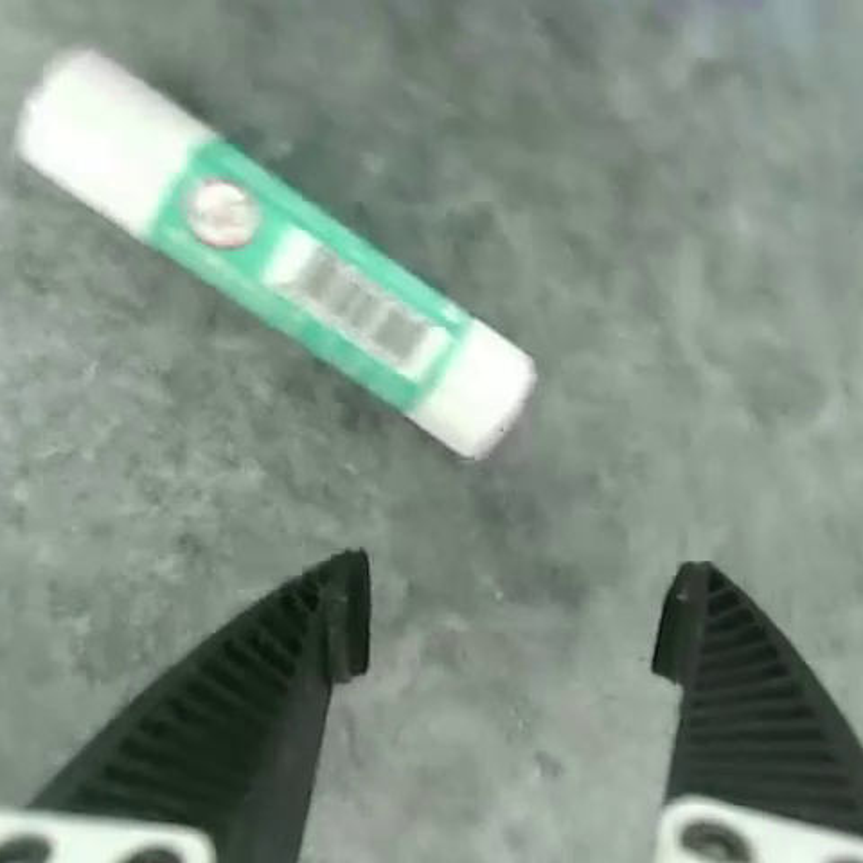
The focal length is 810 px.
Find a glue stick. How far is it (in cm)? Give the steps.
Pixel: (275, 270)
Edge pixels: (240, 301), (309, 203)
Apparent size = √((309 - 240)² + (301 - 203)²) = 120 px
Real size ≈ 1.8 cm
Distance = focal length × real size / apparent size = 810 × 1.8 / 120 = 12.2 cm
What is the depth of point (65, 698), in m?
0.162
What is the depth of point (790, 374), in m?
0.146
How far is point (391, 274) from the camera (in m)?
0.122
